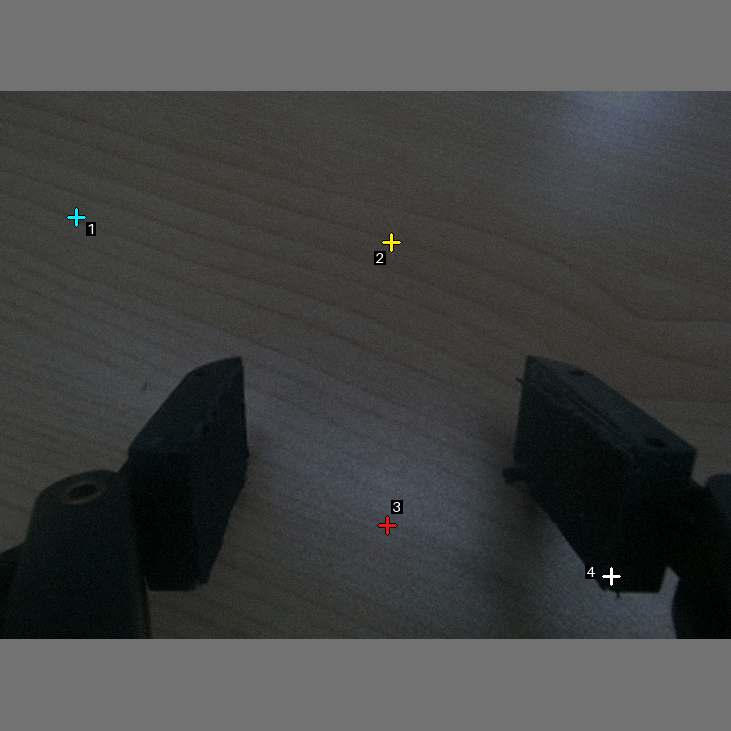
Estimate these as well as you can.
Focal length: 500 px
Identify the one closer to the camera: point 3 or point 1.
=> point 3
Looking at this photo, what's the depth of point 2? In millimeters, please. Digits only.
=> 142
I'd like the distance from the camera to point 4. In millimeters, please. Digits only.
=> 71
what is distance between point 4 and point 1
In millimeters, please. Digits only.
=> 159
